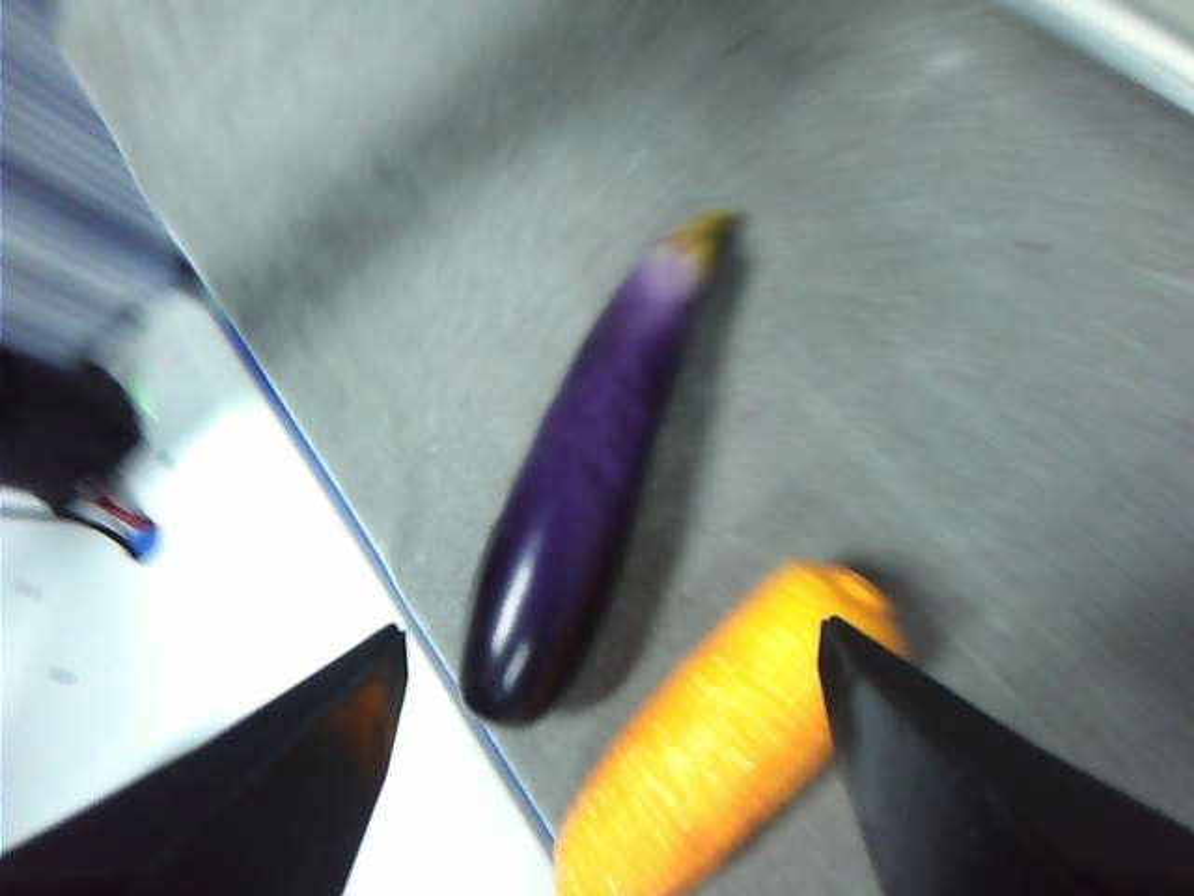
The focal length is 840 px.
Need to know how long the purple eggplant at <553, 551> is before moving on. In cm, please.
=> 18.4
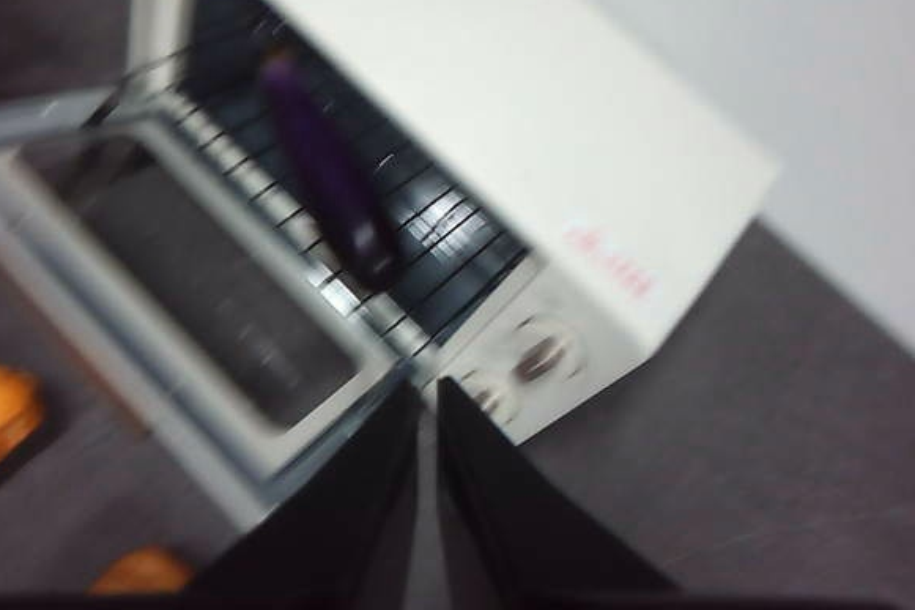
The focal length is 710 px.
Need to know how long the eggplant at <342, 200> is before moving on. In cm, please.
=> 16.7
